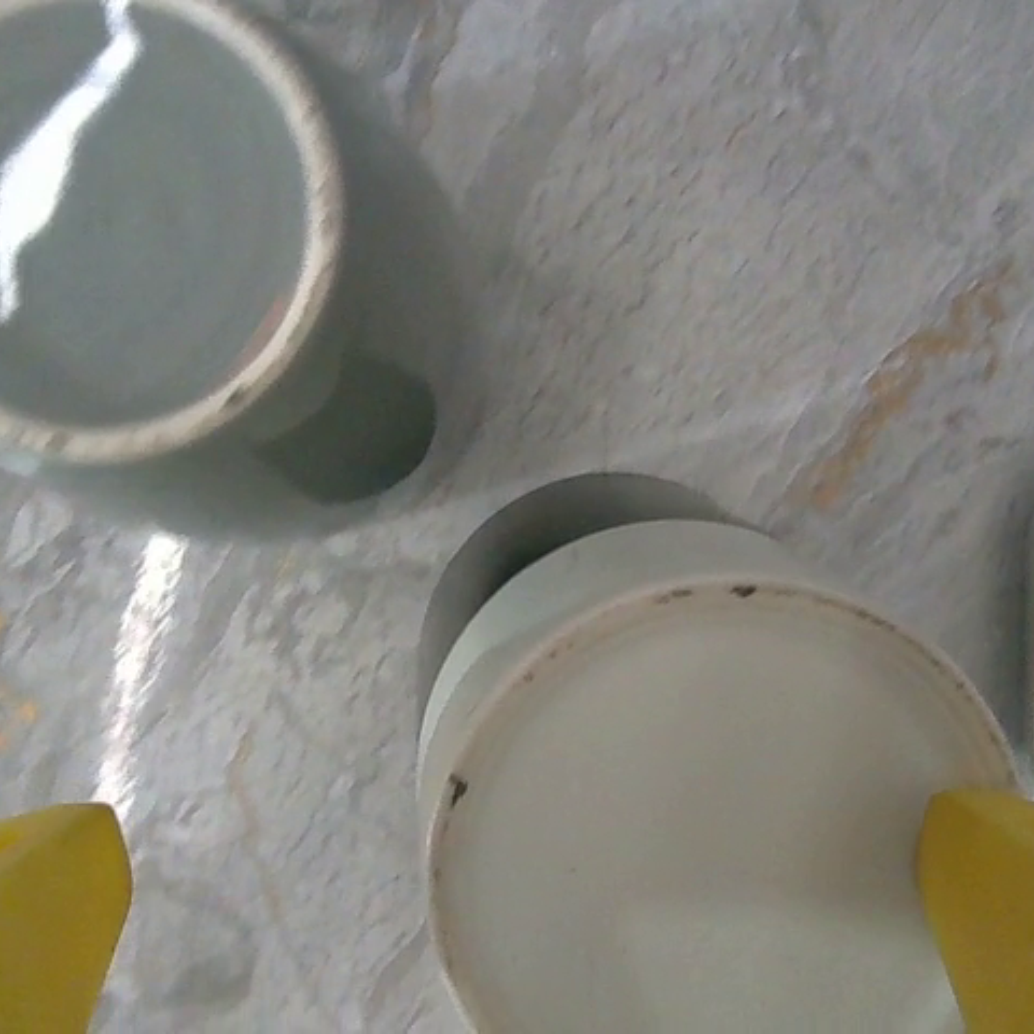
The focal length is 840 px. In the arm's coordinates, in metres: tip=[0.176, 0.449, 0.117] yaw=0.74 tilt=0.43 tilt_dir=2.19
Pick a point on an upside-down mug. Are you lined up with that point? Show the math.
Upside-down mug: pixel (705, 798)
Spot straight below the gripper: (522, 836)
Gap right in the image ≈ 0.020 m
Gap up in the image ≈ 0.005 m
Image right, in the arm's axes = (cos(yaw), sin(yaw)) = (cos(0.74), sin(0.74)) = (0.738, 0.674)
Image up, in the arm's axes = (-sin(yaw), cos(yaw)) = (-0.674, 0.738)
Move = gap right * image right + gap up * image up = 0.020 * (0.738, 0.674) + 0.005 * (-0.674, 0.738) = (0.011, 0.017) m
New position = tip + move = (0.176, 0.449) + (0.011, 0.017) = (0.187, 0.466) m
Distance to move = sqrt(0.011^2 + 0.017^2) = 0.02025 m
Lined up (within 0.02 m)? 0.02025 >= 0.02, so no
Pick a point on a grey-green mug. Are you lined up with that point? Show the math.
Grey-green mug: pixel (91, 218)
Spot straight below the gripper: (522, 836)
Gap right in the image ≈ -0.046 m
Gap up in the image ≈ 0.069 m
Image right, in the arm's axes = (cos(yaw), sin(yaw)) = (cos(0.74), sin(0.74)) = (0.738, 0.674)
Image up, in the arm's axes = (-sin(yaw), cos(yaw)) = (-0.674, 0.738)
Move = gap right * image right + gap up * image up = -0.046 * (0.738, 0.674) + 0.069 * (-0.674, 0.738) = (-0.080, 0.020) m
New position = tip + move = (0.176, 0.449) + (-0.080, 0.020) = (0.096, 0.469) m
Distance to move = sqrt((-0.080)^2 + 0.020^2) = 0.082 m
Lined up (within 0.02 m)? 0.082 >= 0.02, so no
